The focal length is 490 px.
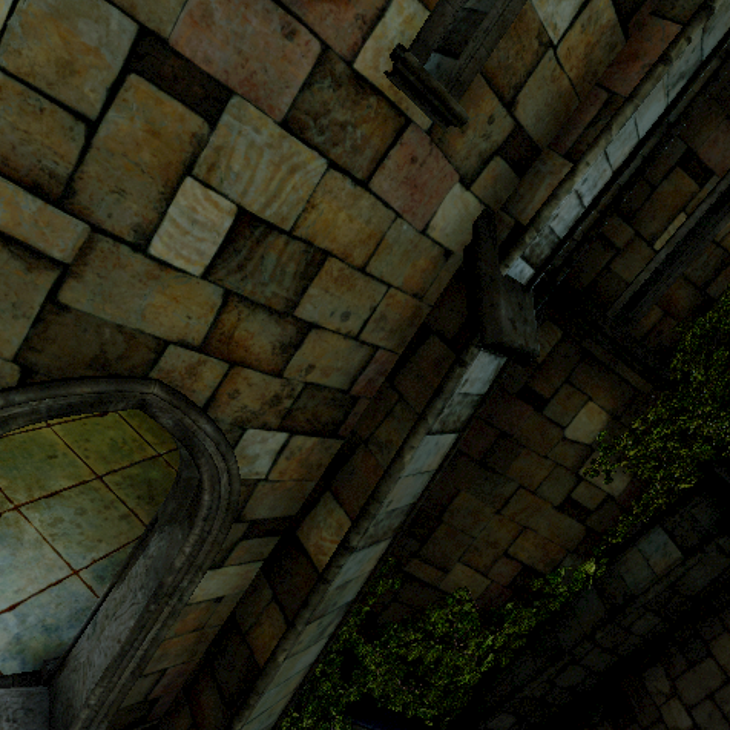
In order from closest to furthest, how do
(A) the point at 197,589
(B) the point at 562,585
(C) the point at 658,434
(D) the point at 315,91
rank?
(D) the point at 315,91 < (A) the point at 197,589 < (C) the point at 658,434 < (B) the point at 562,585

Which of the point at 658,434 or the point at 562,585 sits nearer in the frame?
the point at 658,434

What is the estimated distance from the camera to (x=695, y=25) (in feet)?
9.29

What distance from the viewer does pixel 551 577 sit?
20.3 feet

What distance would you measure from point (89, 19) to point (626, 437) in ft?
19.0

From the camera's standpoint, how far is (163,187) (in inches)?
97.8

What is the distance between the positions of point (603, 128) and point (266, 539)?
4.07 m

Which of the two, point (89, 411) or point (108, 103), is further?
point (89, 411)

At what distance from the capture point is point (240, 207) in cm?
263

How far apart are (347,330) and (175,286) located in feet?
3.69

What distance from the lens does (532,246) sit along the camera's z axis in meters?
3.51

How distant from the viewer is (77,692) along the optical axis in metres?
4.46

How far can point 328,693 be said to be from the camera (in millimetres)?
6233

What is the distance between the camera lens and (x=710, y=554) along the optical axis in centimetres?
521

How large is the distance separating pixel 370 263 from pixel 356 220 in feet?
1.05

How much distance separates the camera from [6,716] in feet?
15.1

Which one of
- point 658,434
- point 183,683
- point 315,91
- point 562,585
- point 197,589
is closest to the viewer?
point 315,91

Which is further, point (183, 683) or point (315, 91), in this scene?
point (183, 683)

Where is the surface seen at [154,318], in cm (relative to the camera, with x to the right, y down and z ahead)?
(-113, -26, 278)

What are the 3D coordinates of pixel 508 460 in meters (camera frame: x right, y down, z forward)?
(1.73, 1.14, 5.73)

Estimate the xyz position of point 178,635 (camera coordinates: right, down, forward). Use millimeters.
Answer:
(-1565, 2311, 4413)

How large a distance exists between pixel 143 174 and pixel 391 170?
1294 mm

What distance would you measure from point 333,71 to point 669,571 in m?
6.02
